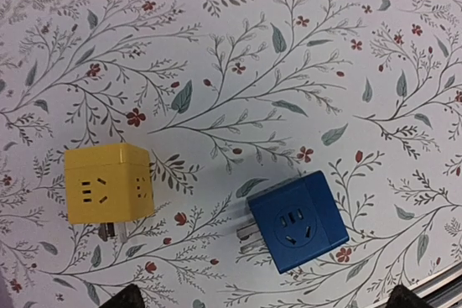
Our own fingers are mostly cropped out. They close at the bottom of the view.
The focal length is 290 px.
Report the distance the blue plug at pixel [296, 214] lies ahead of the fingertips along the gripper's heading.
about 10.2 centimetres
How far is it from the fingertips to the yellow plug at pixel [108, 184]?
about 15.3 centimetres
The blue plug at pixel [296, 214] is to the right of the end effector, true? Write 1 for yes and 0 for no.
1
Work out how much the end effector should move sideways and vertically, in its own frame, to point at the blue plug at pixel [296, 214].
2.2 centimetres right; 3.2 centimetres down
